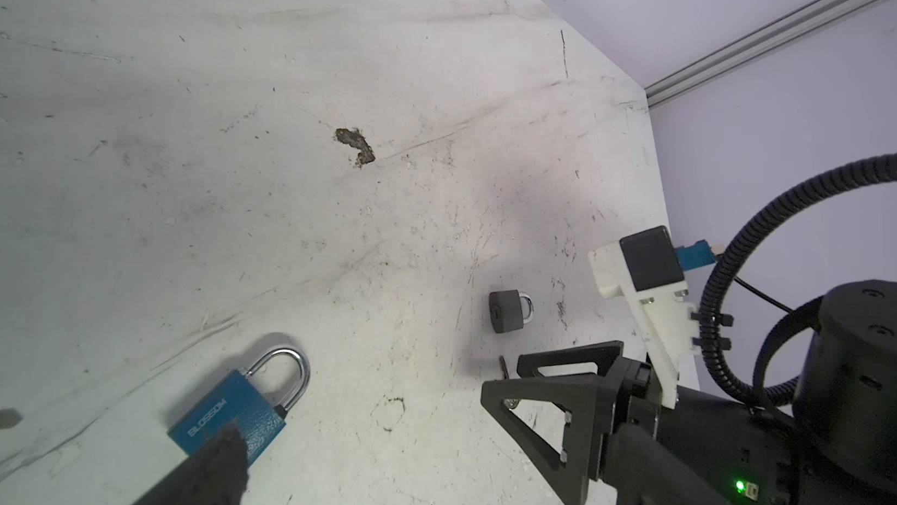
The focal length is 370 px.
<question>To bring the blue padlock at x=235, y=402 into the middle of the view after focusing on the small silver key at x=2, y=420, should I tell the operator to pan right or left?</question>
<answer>Right</answer>
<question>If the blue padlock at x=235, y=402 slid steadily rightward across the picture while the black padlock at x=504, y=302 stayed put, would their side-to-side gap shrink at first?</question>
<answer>Yes</answer>
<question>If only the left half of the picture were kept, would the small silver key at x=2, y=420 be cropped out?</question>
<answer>No</answer>
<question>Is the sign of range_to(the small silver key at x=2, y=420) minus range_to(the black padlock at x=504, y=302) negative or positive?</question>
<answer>Negative</answer>
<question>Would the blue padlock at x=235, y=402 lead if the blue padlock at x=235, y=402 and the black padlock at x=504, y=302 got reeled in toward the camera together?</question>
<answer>Yes</answer>
